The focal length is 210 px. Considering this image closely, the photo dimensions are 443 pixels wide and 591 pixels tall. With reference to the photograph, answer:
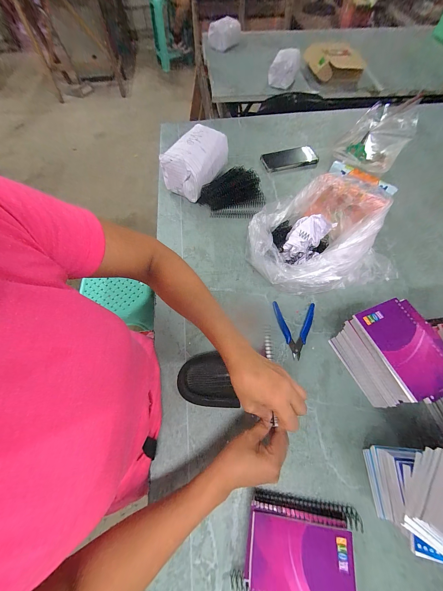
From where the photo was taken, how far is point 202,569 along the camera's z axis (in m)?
0.30

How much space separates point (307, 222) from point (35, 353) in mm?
484

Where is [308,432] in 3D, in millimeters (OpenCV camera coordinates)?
(148, 234, 366)

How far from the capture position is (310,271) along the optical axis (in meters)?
0.42

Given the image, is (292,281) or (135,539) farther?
(292,281)

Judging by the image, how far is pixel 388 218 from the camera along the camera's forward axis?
58.1 cm

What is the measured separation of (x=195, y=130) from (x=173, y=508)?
2.571 ft

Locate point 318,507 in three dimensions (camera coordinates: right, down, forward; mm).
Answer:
(143, 314, 318)

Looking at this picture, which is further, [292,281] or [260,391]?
[292,281]

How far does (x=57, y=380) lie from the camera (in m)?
0.17

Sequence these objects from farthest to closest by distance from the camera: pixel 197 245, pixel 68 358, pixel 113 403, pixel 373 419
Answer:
pixel 197 245 > pixel 373 419 > pixel 113 403 > pixel 68 358

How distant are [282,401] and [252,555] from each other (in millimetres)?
215

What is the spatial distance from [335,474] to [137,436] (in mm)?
315

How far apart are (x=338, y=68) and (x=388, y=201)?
1.34 m

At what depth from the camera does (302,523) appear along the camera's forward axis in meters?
0.29

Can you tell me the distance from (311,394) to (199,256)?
1.242ft

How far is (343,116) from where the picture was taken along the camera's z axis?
0.82m

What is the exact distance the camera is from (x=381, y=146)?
652 millimetres

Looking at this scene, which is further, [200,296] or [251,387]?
[200,296]

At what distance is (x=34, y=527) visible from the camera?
0.15 meters

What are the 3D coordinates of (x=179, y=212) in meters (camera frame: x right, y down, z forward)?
(-0.115, -0.230, 0.592)

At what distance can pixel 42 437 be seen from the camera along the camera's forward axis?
16.1 cm

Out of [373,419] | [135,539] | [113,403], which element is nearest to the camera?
[113,403]
